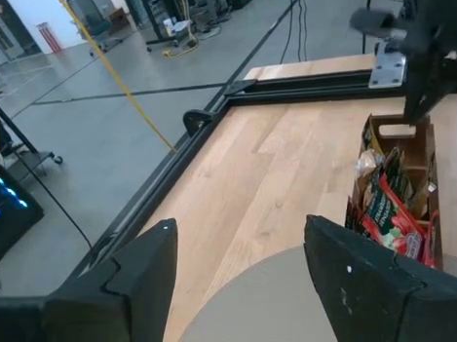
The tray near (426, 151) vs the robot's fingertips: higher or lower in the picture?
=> higher
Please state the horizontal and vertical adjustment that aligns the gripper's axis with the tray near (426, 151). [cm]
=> 23.2 right, 4.5 down
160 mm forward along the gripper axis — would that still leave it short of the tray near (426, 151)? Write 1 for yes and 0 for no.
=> 1
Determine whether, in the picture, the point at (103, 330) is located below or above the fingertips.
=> below
